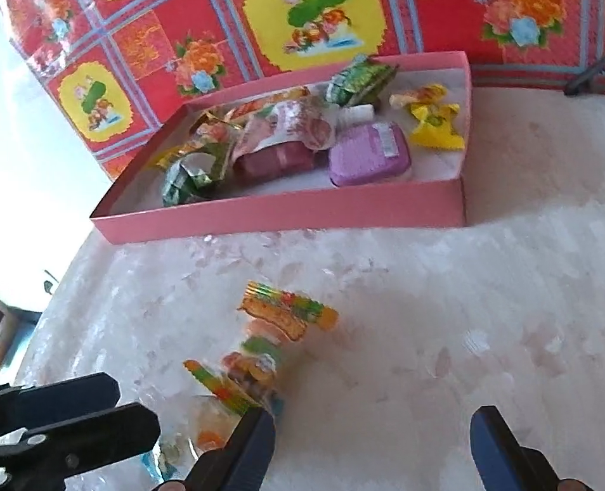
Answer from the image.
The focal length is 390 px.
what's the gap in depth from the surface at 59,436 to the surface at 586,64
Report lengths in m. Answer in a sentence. The depth offset of the surface at 586,64 relative to the surface at 59,436 is 0.128 meters.
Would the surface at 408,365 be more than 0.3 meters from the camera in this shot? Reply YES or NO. NO
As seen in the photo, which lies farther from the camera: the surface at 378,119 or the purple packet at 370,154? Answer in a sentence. Of the two, the surface at 378,119 and the purple packet at 370,154, the farther is the surface at 378,119.
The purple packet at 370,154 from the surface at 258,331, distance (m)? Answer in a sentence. A string stretched from the purple packet at 370,154 to the surface at 258,331 would measure 0.121 meters.
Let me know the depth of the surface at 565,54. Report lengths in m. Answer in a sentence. In camera coordinates, the surface at 565,54 has a depth of 0.228 meters.
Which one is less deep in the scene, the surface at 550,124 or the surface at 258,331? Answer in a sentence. Of the surface at 550,124 and the surface at 258,331, the camera is closer to the surface at 258,331.
